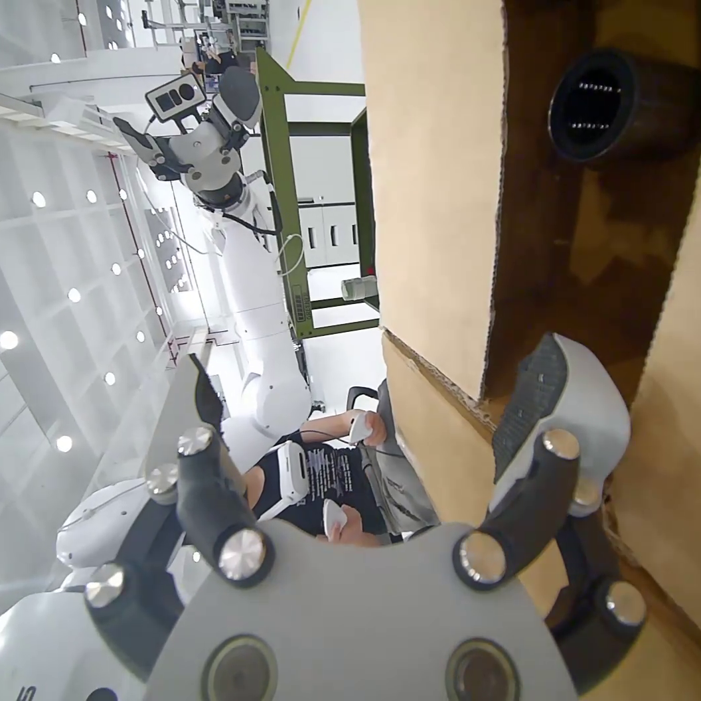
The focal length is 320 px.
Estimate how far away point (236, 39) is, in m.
4.042
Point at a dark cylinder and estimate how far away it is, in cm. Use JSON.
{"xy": [592, 107], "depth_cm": 15.6}
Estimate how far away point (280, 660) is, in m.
0.042
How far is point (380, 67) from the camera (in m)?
0.159
